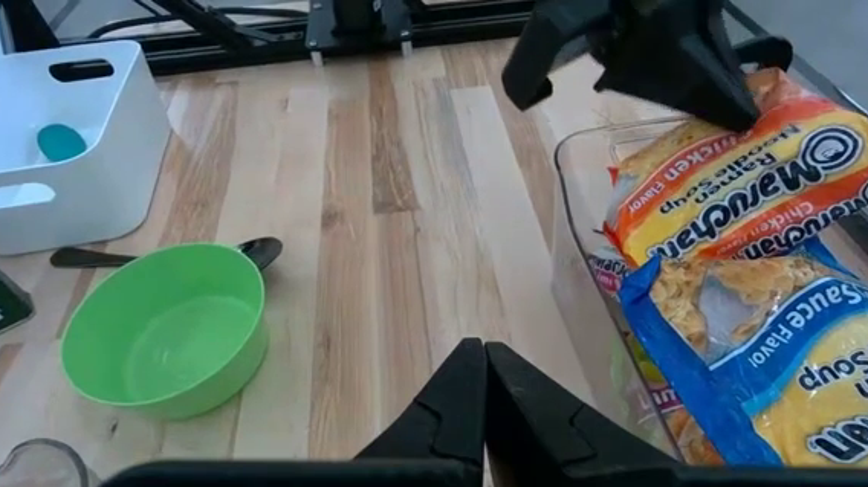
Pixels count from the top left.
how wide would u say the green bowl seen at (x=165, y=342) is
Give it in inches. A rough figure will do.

5 in.

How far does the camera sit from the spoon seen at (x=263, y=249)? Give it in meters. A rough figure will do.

0.36 m.

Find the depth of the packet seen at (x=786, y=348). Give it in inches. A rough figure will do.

8 in.

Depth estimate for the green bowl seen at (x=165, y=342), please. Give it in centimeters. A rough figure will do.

34 cm.

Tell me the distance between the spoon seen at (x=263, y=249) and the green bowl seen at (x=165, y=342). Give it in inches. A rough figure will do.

4 in.

